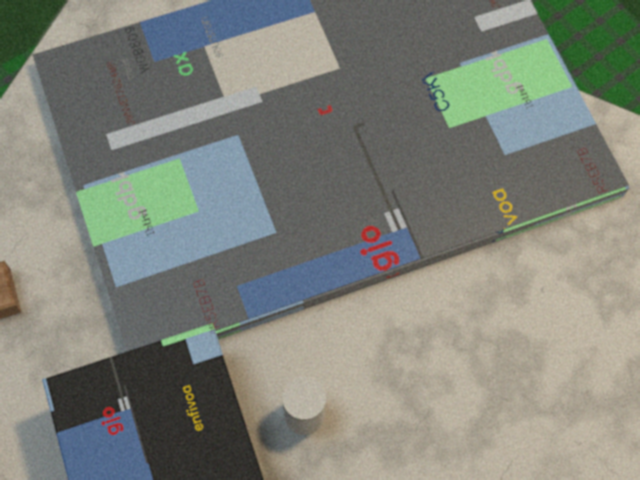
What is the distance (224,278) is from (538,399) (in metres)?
0.145

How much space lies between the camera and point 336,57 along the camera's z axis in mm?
508

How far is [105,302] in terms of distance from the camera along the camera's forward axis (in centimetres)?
47.1

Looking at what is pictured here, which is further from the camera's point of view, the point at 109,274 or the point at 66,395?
the point at 109,274

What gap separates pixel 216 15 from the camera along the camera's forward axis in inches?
20.32

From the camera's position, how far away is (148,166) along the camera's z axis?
48.5cm

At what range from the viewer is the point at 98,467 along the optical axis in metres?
0.404

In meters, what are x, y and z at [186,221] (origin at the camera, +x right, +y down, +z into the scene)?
(-0.060, -0.008, 0.475)

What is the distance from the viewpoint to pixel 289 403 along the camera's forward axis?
42.4 centimetres

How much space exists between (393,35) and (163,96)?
0.114m

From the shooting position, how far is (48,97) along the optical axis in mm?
498

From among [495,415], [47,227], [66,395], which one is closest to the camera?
[66,395]

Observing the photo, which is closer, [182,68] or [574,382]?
[574,382]

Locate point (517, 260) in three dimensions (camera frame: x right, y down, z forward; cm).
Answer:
(8.9, 0.9, 48.1)

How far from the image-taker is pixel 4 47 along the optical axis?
1221 millimetres

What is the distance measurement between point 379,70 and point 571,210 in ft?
0.366

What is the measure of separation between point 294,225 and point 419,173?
6.3cm

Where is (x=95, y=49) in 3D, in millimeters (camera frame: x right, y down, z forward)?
(-107, -91, 508)

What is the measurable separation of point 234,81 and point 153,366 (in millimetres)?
152

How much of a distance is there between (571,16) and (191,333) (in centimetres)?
25.6

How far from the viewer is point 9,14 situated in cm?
123.8

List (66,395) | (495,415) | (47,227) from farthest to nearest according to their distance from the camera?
(47,227)
(495,415)
(66,395)
